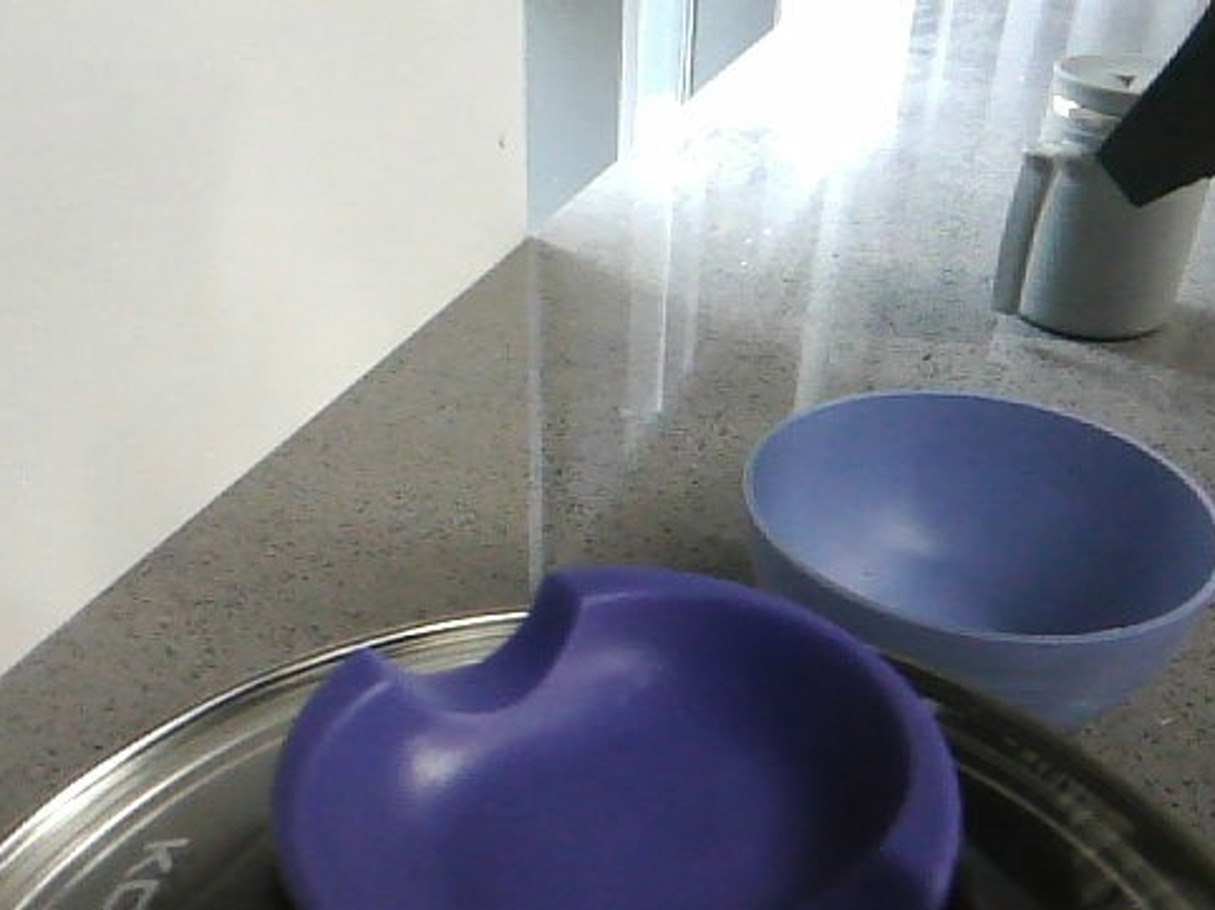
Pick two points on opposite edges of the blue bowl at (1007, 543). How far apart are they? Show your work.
Real size ≈ 14.6 cm
Opposite edges: (767, 438), (1191, 626)
Size in the image = sqrt((1191 - 767)^2 + (626 - 438)^2) = 464 px
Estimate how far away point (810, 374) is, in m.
0.606
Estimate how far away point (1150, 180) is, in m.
0.352
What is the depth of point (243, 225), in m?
0.478
